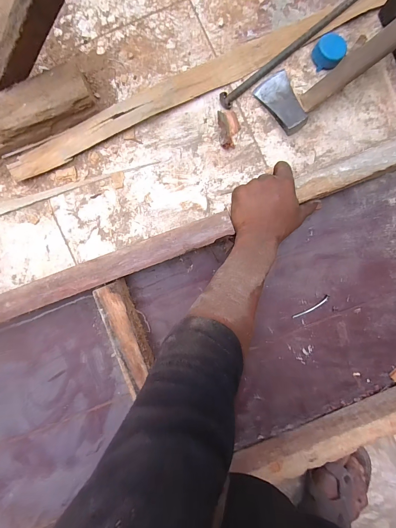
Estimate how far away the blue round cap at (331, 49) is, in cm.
50.8
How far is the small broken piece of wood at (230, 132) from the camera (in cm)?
51.2
